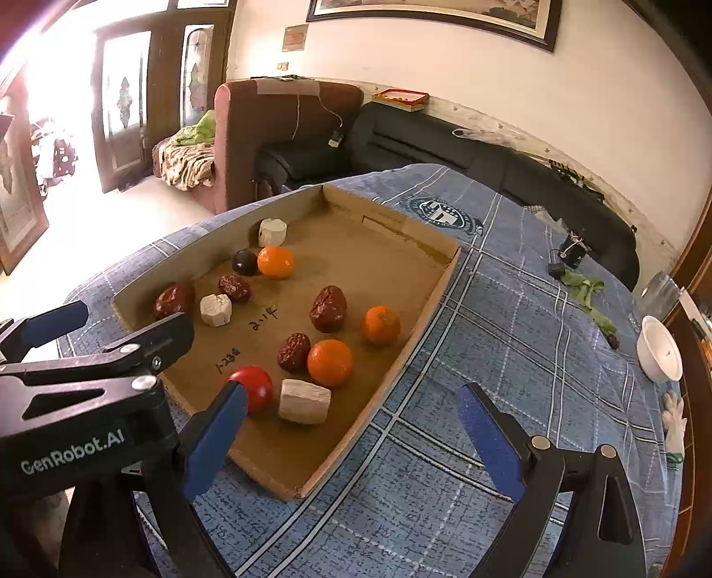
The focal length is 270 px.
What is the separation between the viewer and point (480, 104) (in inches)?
43.75

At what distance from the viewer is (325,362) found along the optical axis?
175 millimetres

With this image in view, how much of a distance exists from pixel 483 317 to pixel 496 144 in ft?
4.24

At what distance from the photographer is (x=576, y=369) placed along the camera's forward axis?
24.1cm

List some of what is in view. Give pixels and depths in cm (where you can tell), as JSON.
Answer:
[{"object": "cardboard tray", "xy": [401, 311]}, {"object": "tomato", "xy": [254, 387], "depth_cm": 15.3}]

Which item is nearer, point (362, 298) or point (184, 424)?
point (184, 424)

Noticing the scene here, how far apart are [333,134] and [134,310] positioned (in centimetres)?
163.5

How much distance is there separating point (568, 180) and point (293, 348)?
1504mm

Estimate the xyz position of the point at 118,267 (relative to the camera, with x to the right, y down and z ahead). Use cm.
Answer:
(-25.5, -4.3, 21.6)

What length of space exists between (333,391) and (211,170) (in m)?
1.66

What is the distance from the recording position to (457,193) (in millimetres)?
533

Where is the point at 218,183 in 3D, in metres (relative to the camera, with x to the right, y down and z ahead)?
(-0.783, -0.724, 1.357)

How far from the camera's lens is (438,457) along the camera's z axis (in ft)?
0.54

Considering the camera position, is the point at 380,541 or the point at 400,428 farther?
the point at 400,428

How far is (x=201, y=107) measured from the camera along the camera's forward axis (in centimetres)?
214.9

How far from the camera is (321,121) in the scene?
1.38 meters

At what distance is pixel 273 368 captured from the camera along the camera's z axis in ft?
0.62

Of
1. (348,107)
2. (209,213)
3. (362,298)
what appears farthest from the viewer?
(209,213)
